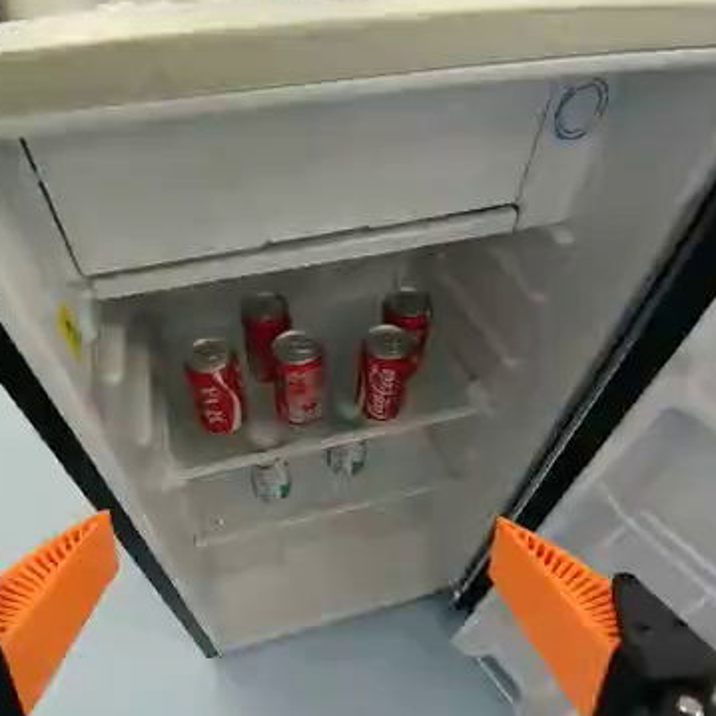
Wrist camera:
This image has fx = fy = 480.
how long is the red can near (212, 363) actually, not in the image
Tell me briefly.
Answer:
Roughly 0.106m.
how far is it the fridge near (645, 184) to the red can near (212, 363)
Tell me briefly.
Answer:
Just about 0.384m.
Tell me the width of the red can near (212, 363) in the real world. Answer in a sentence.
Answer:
My estimate is 0.052m.
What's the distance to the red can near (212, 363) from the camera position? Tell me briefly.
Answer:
Looks like 0.490m.
